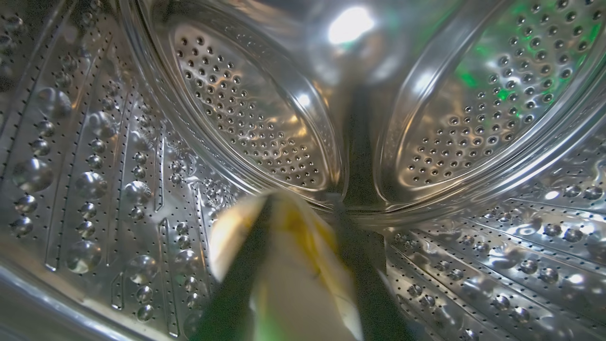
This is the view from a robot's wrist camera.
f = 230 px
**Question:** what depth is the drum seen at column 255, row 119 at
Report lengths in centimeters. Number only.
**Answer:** 31.1

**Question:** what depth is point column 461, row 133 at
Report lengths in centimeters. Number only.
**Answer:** 27.3

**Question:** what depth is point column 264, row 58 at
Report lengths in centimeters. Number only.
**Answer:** 26.3

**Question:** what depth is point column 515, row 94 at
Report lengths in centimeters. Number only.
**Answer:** 23.8

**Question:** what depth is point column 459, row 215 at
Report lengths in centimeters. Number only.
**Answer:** 28.3

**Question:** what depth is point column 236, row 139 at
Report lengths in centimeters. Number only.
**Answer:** 32.7

